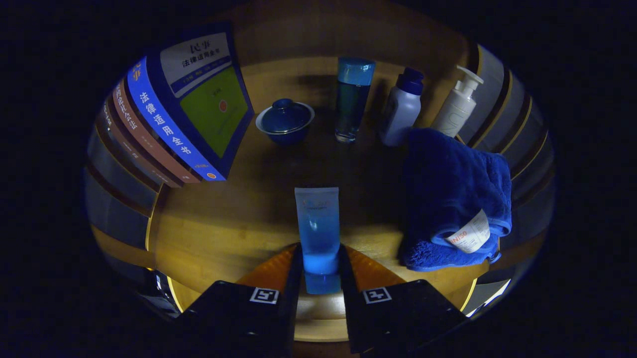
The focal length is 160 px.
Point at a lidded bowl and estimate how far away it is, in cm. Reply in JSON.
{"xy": [285, 121], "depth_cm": 17.4}
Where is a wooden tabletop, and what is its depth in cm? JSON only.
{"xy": [224, 223], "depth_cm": 16.3}
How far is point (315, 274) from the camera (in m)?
0.120
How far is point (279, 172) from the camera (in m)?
0.200
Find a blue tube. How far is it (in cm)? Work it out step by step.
Pixel: (317, 228)
Opposite edges: (300, 241), (340, 240)
Apparent size = sqrt((340 - 300)^2 + (241 - 240)^2) = 40 px
True size ≈ 3.2 cm
Distance = focal length * true size / apparent size = 160 * 3.2 / 40 = 12.8 cm
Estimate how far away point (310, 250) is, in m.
0.123
